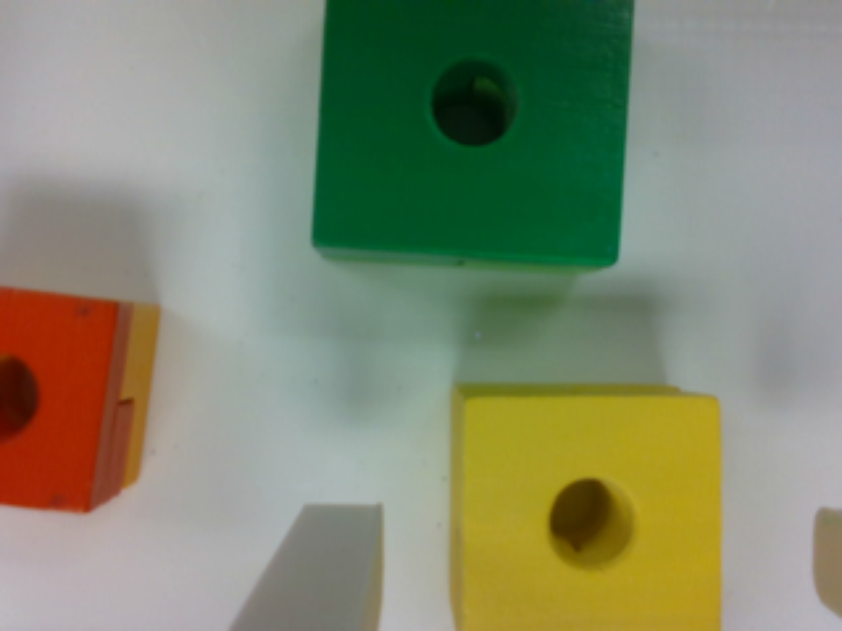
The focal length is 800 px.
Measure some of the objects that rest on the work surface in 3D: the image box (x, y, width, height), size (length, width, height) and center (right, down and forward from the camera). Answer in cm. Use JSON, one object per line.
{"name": "yellow block", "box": [121, 302, 40, 187], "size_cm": [3.8, 0.4, 1.5], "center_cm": [-5.9, 1.7, 17.0]}

